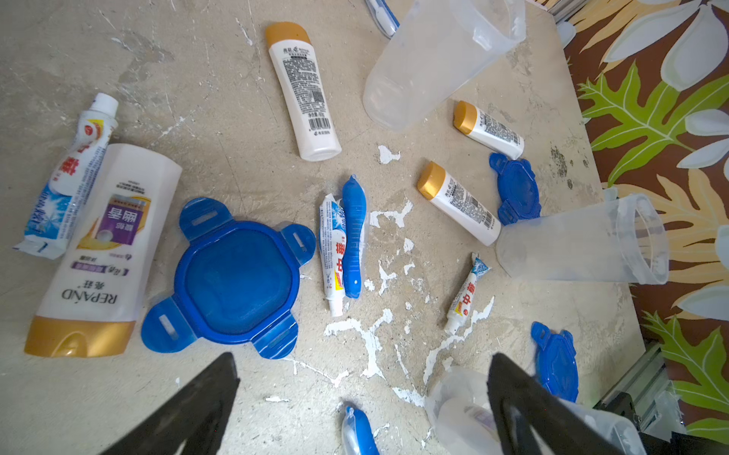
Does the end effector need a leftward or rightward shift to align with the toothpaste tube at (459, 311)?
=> Confirmed: right.
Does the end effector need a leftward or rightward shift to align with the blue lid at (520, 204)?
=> Confirmed: right.
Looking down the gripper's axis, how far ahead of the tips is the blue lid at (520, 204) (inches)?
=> Estimated 11 in.
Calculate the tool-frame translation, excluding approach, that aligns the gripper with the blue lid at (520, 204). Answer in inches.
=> Shift 9 in right and 2 in down.
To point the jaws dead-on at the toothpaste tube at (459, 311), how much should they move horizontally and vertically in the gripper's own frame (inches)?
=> It's 4 in right and 5 in down.
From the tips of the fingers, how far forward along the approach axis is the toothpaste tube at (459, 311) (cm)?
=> Still 14 cm.
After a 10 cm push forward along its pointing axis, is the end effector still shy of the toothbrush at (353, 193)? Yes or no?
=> Yes
